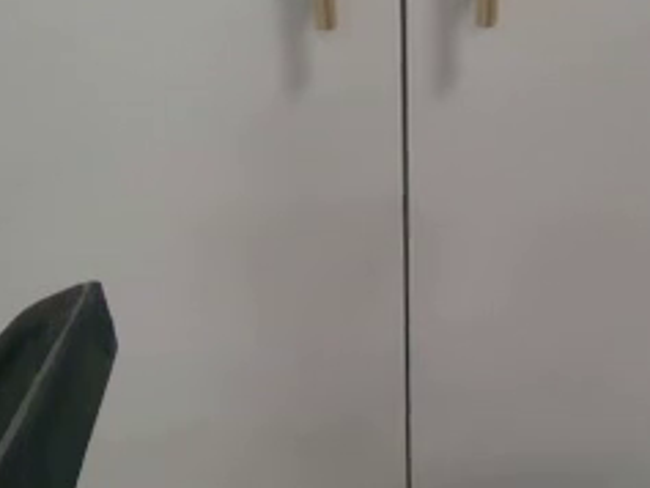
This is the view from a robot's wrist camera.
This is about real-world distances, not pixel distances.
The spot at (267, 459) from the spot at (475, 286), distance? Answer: Approximately 222 millimetres.
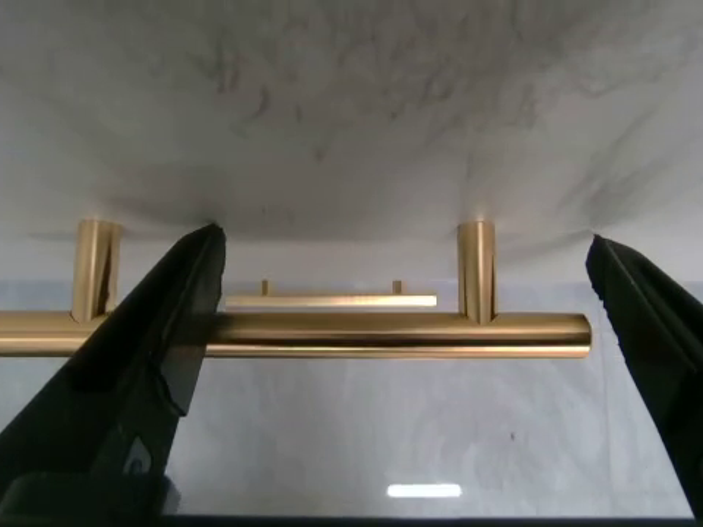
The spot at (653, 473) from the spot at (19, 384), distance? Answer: Approximately 703 millimetres.
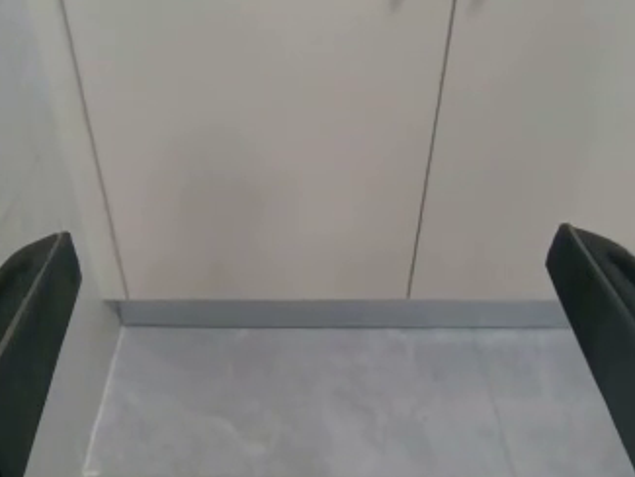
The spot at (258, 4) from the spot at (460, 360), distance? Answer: Approximately 593 millimetres.
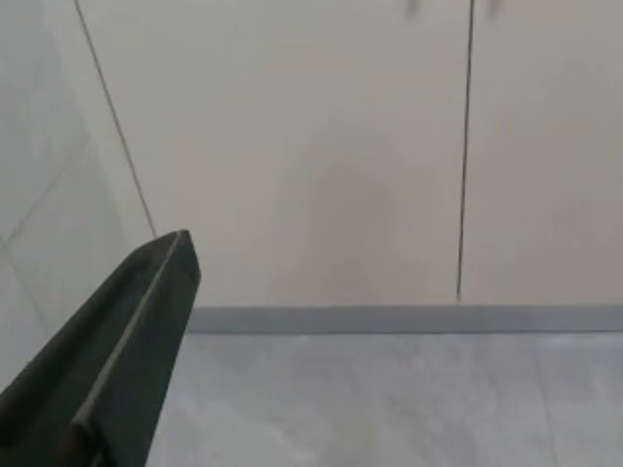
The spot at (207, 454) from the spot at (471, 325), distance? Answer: Approximately 430 millimetres.
